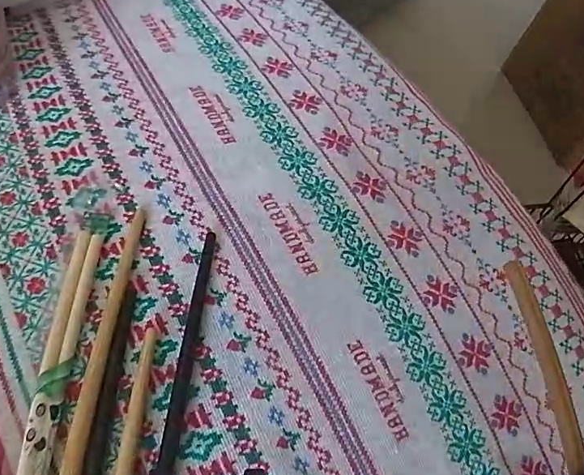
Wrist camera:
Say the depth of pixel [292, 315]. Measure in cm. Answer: About 18.2 cm.
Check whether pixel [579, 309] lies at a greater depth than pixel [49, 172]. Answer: Yes.
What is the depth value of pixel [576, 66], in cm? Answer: About 78.3 cm.
